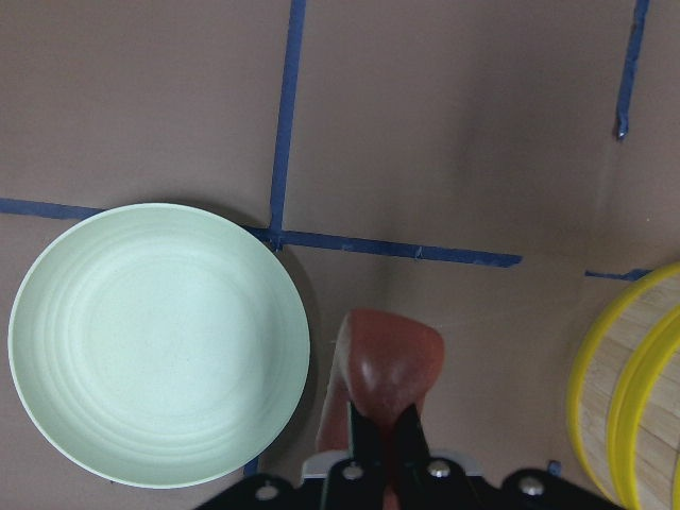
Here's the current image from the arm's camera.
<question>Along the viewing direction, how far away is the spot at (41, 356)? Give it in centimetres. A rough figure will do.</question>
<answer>approximately 34 cm</answer>
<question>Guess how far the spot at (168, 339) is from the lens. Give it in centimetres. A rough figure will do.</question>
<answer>approximately 36 cm</answer>
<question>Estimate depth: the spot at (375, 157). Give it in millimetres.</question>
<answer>approximately 355 mm</answer>
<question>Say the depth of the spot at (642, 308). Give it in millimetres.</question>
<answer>approximately 350 mm</answer>
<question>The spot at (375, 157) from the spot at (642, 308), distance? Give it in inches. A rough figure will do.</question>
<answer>approximately 9 in</answer>
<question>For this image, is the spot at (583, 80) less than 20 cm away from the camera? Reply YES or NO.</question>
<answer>NO</answer>
